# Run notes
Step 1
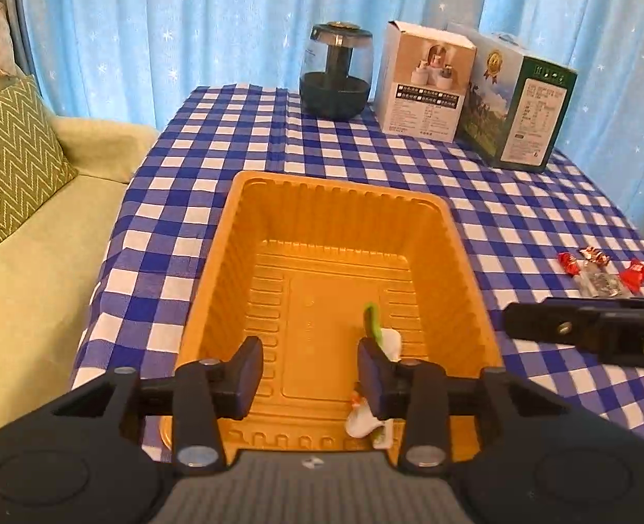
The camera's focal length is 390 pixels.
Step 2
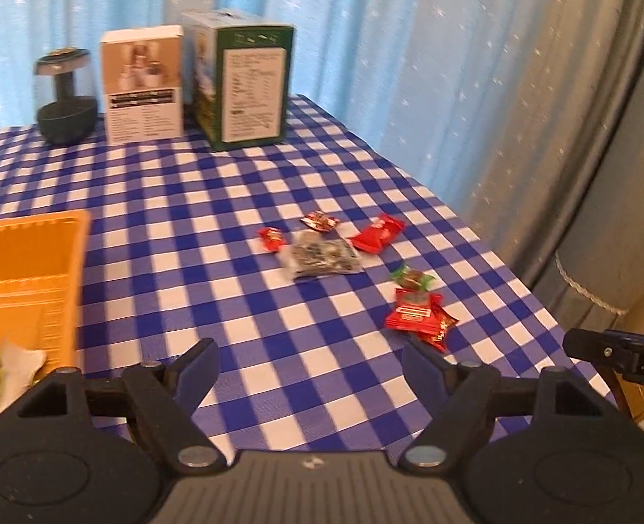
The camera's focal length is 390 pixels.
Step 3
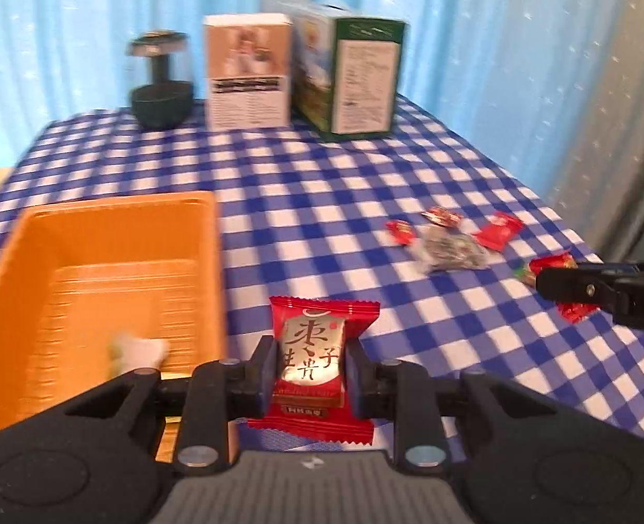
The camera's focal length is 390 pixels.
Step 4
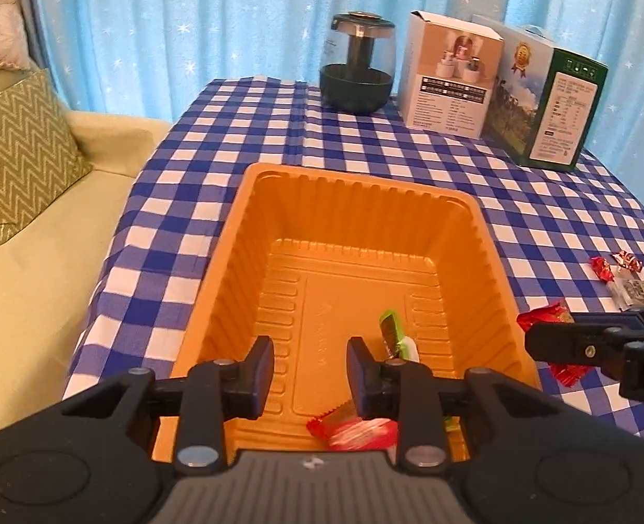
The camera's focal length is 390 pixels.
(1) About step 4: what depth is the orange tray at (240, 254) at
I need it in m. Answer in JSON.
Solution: {"value_m": 0.277}
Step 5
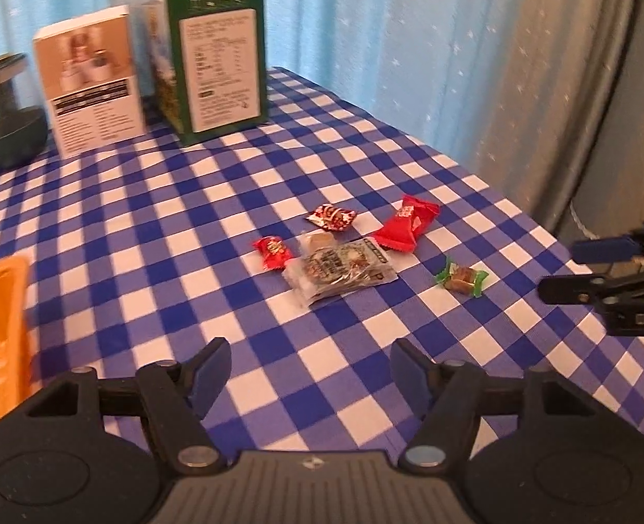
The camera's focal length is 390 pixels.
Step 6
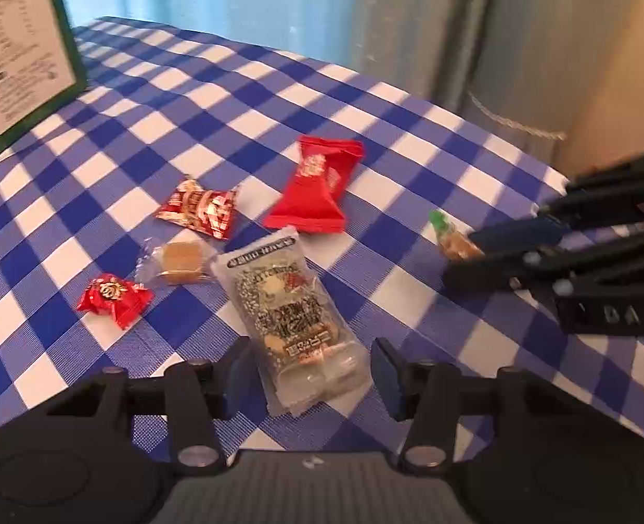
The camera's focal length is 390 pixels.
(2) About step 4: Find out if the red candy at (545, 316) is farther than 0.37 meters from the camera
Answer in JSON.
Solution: {"value": false}
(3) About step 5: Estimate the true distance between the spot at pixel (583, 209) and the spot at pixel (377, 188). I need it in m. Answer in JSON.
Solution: {"value_m": 1.022}
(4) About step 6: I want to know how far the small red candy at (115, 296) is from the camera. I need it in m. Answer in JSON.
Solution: {"value_m": 0.173}
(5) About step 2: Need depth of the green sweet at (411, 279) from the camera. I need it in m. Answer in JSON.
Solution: {"value_m": 0.419}
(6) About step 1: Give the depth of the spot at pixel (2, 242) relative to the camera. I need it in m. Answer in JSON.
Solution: {"value_m": 0.767}
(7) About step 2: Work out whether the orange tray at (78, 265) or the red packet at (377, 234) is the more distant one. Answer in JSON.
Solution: {"value": "red packet"}
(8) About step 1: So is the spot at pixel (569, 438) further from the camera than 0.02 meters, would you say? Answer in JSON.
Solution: {"value": true}
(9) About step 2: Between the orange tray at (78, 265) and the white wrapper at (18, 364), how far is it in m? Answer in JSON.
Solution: {"value_m": 0.108}
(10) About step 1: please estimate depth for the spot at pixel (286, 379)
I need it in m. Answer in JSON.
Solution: {"value_m": 0.291}
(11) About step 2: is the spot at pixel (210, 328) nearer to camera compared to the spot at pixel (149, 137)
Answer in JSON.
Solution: {"value": true}
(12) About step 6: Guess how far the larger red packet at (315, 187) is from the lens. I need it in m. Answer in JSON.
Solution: {"value_m": 0.209}
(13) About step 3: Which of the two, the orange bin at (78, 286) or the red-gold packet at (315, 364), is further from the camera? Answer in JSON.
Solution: {"value": "orange bin"}
